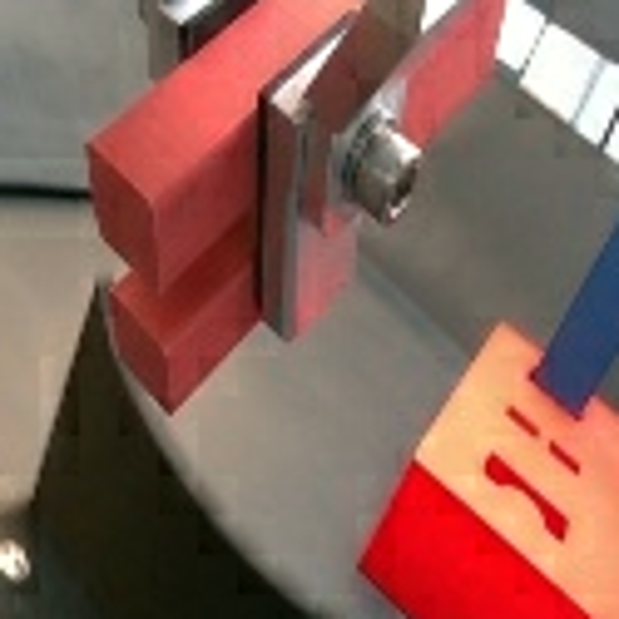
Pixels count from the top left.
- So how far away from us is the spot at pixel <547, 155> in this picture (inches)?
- Roughly 24.0 in
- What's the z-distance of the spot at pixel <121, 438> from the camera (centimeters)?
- Roughly 23.3 cm
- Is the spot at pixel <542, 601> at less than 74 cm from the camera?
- Yes
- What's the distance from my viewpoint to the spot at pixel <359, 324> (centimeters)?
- Roughly 55.2 cm
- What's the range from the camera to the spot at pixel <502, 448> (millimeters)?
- Roughly 383 mm
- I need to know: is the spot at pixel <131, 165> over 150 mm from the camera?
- No
